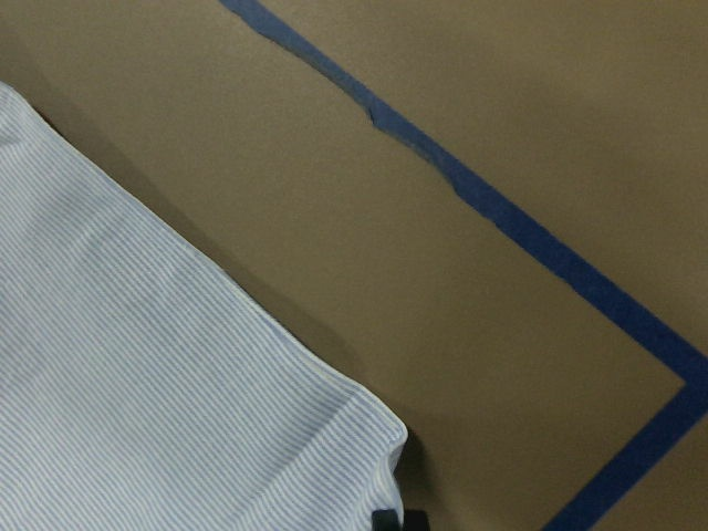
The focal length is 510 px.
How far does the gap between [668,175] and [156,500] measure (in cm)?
22.8

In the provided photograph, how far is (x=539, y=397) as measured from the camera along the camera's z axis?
0.174m

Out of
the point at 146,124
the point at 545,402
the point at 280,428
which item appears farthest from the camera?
the point at 146,124

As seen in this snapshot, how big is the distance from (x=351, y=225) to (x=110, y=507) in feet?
0.516

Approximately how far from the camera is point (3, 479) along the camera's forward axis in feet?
0.746

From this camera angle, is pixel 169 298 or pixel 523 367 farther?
pixel 169 298

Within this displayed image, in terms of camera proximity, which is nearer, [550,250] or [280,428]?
[550,250]

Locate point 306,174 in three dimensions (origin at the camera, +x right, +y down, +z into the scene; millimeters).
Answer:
(-19, -35, 202)

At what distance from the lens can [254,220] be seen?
0.206 meters

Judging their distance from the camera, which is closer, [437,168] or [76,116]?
[437,168]

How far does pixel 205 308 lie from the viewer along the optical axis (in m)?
0.209

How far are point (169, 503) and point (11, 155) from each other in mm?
172

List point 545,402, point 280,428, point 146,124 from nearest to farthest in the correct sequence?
point 545,402
point 280,428
point 146,124

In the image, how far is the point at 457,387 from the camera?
18.2 cm

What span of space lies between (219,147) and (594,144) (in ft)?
0.470

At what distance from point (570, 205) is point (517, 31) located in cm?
6.6

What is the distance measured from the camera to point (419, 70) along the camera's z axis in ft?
0.630

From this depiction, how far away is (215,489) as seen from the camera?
202mm

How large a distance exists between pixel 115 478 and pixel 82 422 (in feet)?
0.094

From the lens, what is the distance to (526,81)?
0.596 feet

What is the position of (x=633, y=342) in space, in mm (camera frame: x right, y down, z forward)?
(91, 26, 168)

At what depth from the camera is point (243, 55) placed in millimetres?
212

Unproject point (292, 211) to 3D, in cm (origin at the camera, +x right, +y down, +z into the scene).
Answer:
(-2.5, -2.1, 20.2)
